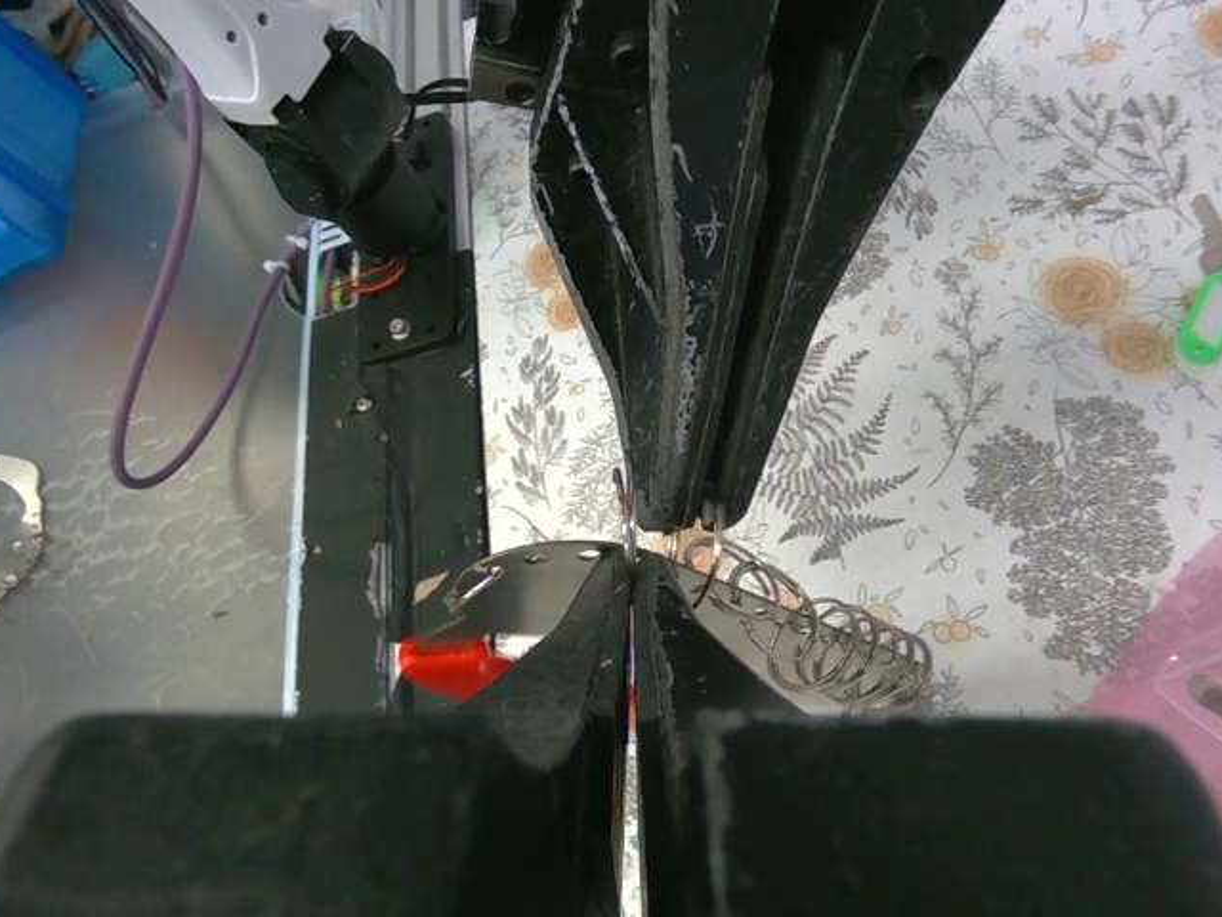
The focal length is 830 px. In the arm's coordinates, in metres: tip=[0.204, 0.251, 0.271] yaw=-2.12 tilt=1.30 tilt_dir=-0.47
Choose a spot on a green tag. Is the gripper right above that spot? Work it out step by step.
Green tag: pixel (1217, 314)
Where the gripper would land: (807, 729)
Offset right in the image ≈ 0.210 m
Offset up in the image ≈ 0.179 m
Image right, in the arm's axes = (cos(yaw), sin(yaw)) = (cos(-2.12), sin(-2.12)) = (-0.522, -0.853)
Image up, in the arm's axes = (-sin(yaw), cos(yaw)) = (0.853, -0.522)
Move = offset right * image right + offset up * image up = 0.210 * (-0.522, -0.853) + 0.179 * (0.853, -0.522) = (0.043, -0.273) m
New position = tip + move = (0.204, 0.251) + (0.043, -0.273) = (0.247, -0.022) m
Distance to move = sqrt(0.043^2 + (-0.273)^2) = 0.276 m
Lined up (within 0.02 m)? 0.276 >= 0.02, so no
